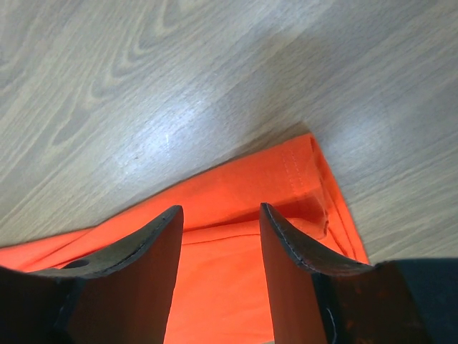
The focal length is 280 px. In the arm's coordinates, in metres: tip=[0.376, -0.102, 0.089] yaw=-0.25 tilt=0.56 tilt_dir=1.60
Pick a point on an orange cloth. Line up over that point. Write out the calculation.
Orange cloth: pixel (220, 304)
Spot straight below the gripper: (237, 172)
Offset right in the picture ~ -0.018 m
Offset up in the picture ~ -0.131 m
Picture right, in the arm's axes = (cos(yaw), sin(yaw)) = (cos(-0.25), sin(-0.25)) = (0.969, -0.247)
Picture up, in the arm's axes = (-sin(yaw), cos(yaw)) = (0.247, 0.969)
Move = offset right * picture right + offset up * picture up = -0.018 * (0.969, -0.247) + (-0.131) * (0.247, 0.969) = (-0.050, -0.122) m
New position = tip + move = (0.376, -0.102) + (-0.050, -0.122) = (0.326, -0.224) m
Length of the move = sqrt((-0.050)**2 + (-0.122)**2) = 0.132 m
Lined up to begin with (within 0.02 m)? 0.132 >= 0.02, so no
